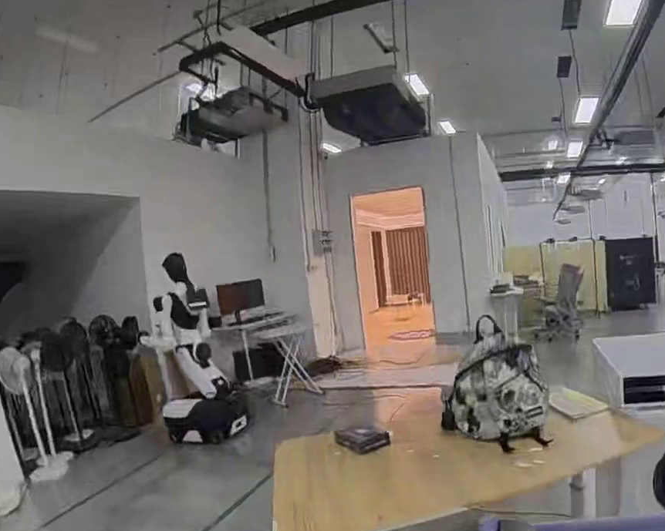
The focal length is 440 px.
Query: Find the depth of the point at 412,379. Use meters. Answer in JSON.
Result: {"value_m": 4.43}
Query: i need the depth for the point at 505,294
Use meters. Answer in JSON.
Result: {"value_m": 5.78}
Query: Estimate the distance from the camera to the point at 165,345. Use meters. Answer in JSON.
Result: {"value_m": 3.49}
